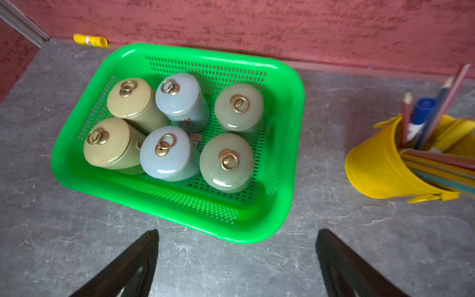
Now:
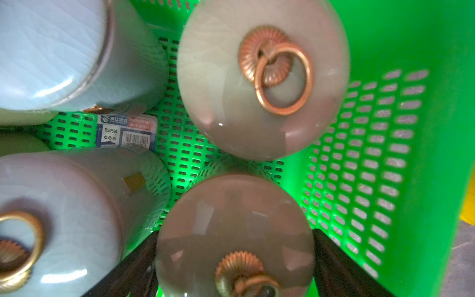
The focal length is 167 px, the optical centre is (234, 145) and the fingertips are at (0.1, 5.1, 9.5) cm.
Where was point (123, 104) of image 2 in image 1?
[193, 122]
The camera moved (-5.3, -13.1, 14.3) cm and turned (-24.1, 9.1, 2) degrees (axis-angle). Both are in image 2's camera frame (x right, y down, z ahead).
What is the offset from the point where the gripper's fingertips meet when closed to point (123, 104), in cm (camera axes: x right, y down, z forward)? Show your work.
Match in image 1: (193, 122)
Lens distortion: small
With the camera's turn undone = (193, 122) rotated by (24.1, -9.1, -2) degrees = (151, 39)
Disparity in y = 39 - 104 = -65 px
Pixels from centre = 39 - 145 = -106 px
Depth = (focal length * move down - pixels from centre * move ahead) / disparity = (167 * (-13.1) - (-106) * 14.3) / (-65) = (-2187.7 - (-1515.8)) / (-65) = -671.9 / (-65) = 10.3 cm
Right of the camera = (x - centre x) * depth / focal length = (123 - 234) * 10.3 / 167 = -6.8 cm
Down from the camera = (y - centre y) * depth / focal length = (104 - 145) * 10.3 / 167 = -2.5 cm
From the fingertips = (right, down, depth) - fingertips = (-6.8, -2.5, 10.3) - (0.1, 5.1, 9.5) = (-6.9, -7.6, 0.8) cm
Between the fingers? no
